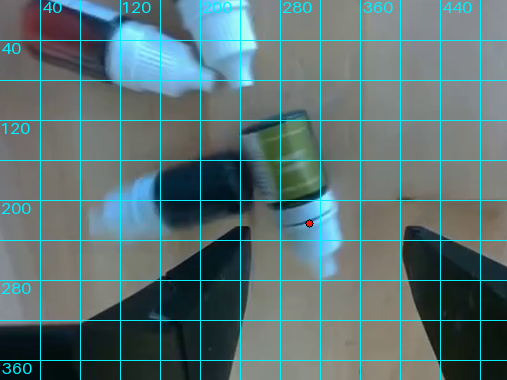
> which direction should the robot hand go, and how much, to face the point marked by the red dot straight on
left 1 cm / up 1 cm
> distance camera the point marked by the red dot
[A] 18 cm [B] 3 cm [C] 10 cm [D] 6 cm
[C] 10 cm
